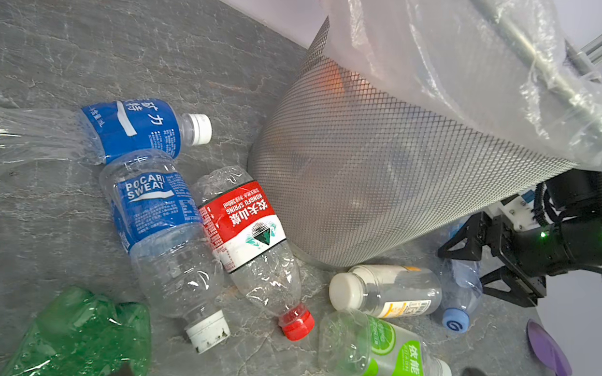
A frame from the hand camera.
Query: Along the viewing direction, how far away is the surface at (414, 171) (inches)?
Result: 10.0 in.
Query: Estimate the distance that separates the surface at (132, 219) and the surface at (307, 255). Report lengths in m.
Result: 0.194 m.
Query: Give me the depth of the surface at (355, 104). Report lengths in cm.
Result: 26.2 cm.
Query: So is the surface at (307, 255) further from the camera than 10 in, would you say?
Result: Yep.
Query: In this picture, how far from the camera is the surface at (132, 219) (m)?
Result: 0.250 m.
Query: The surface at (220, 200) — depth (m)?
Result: 0.300 m.
